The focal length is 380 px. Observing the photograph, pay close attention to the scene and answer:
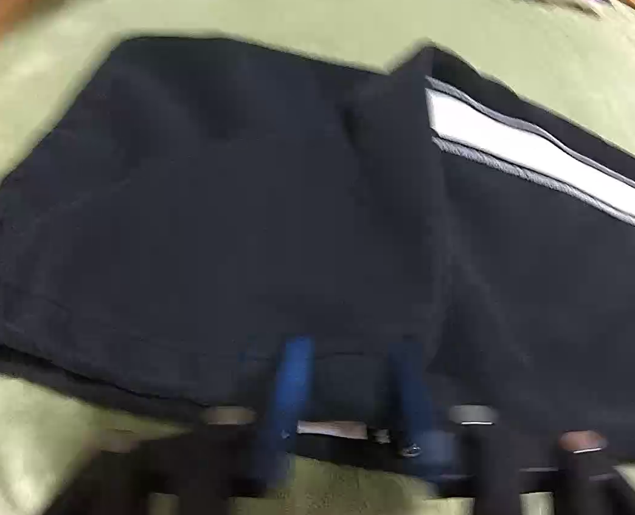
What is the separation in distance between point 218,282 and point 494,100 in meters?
0.21

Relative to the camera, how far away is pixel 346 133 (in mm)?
189

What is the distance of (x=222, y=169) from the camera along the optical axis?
17.3cm

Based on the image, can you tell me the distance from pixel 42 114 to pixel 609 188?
16.39 inches

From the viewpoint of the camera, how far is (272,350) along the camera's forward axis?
0.14 meters

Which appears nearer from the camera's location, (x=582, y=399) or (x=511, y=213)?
(x=582, y=399)

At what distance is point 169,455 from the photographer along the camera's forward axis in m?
0.07

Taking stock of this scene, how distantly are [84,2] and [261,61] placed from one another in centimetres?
29.9

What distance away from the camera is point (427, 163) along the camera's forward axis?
168 millimetres

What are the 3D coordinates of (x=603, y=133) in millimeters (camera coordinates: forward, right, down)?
(277, 282, -124)

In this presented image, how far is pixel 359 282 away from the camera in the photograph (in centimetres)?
14.8

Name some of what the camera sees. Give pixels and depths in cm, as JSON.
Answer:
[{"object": "pants", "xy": [233, 192], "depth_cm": 16.6}]

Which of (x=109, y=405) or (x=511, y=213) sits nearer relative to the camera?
(x=109, y=405)

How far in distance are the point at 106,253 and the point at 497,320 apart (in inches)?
6.99

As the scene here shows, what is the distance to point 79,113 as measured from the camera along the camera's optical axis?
0.615 ft

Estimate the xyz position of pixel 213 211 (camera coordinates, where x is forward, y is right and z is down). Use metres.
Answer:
(0.160, -0.046, -0.020)

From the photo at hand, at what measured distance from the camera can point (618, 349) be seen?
157 millimetres
